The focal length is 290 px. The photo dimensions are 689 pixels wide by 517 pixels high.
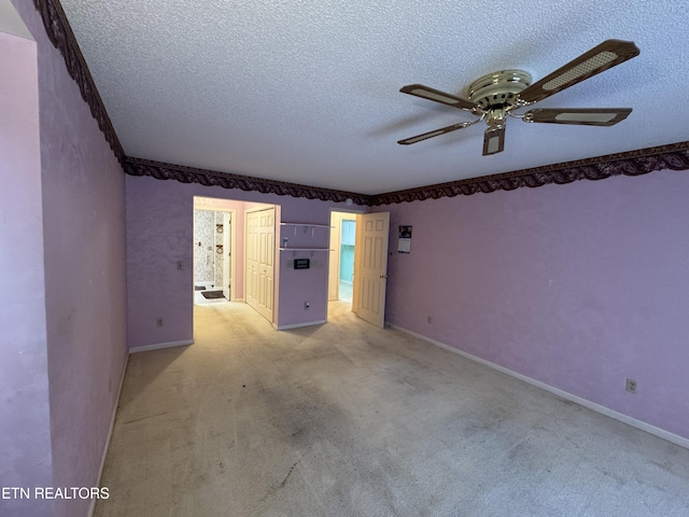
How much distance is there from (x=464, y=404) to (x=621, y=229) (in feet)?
6.92

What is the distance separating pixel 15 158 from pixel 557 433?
359 cm

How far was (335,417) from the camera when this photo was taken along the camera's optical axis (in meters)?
2.44

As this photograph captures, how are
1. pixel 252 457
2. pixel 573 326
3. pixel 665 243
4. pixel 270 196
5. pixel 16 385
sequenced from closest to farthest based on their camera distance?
pixel 16 385
pixel 252 457
pixel 665 243
pixel 573 326
pixel 270 196

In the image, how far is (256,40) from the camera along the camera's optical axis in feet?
4.07

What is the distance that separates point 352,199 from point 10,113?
14.7ft

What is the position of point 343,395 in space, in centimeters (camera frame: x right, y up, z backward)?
(-1, -132, -278)

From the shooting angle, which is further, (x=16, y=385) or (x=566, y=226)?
(x=566, y=226)

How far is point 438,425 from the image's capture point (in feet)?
7.84

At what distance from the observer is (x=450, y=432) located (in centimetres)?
232

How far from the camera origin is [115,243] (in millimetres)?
2598

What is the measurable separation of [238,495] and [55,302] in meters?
1.44

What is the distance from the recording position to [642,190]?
8.06 ft

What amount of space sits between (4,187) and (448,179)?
3911 mm

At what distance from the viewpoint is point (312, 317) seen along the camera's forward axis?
492cm

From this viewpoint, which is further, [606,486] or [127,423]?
[127,423]

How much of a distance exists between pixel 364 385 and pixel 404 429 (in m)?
0.72

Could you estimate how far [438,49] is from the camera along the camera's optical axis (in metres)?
1.25

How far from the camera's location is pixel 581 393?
9.25ft

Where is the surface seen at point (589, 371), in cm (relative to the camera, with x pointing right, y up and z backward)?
(235, -108, -277)

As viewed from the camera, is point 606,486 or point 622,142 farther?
point 622,142

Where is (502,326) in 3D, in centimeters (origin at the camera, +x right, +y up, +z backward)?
(188, -81, -344)

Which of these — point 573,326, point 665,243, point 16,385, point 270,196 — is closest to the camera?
point 16,385
